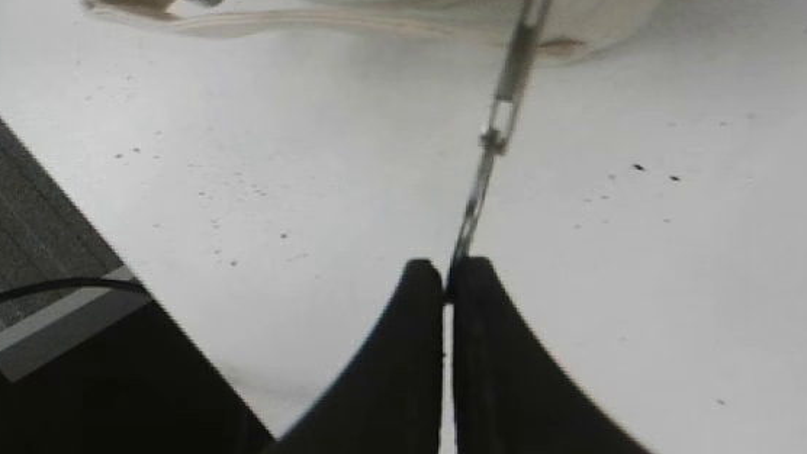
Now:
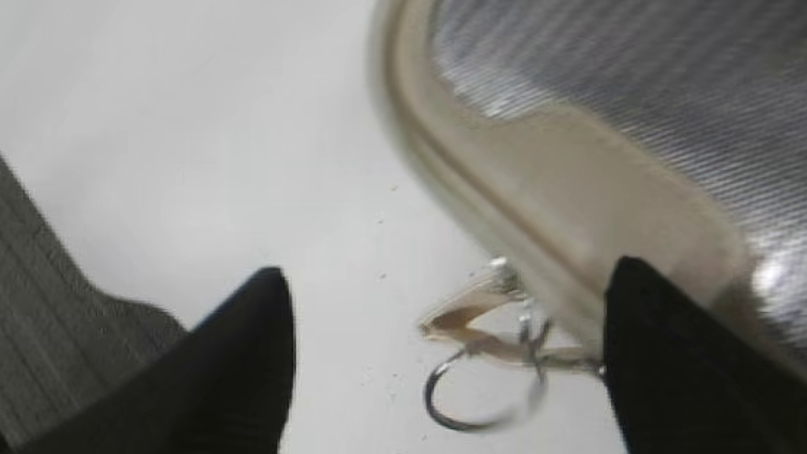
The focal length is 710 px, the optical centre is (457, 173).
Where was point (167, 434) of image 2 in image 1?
on the gripper
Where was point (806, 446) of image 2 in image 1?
on the gripper
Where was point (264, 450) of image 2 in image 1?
on the gripper
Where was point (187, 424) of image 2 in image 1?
on the gripper
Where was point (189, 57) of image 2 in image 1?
out of view
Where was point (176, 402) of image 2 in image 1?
on the gripper
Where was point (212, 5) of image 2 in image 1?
out of view
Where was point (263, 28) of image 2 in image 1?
out of view
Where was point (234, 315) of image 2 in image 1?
on the gripper
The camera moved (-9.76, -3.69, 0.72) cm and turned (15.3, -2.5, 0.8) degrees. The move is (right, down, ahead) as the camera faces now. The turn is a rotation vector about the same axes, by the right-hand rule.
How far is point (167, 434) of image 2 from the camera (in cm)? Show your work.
In image 1: it moves with the camera, so can't triangulate
Estimated depth ≈ 7.3 cm
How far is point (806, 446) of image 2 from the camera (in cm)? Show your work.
In image 1: it moves with the camera, so can't triangulate
Estimated depth ≈ 7.0 cm
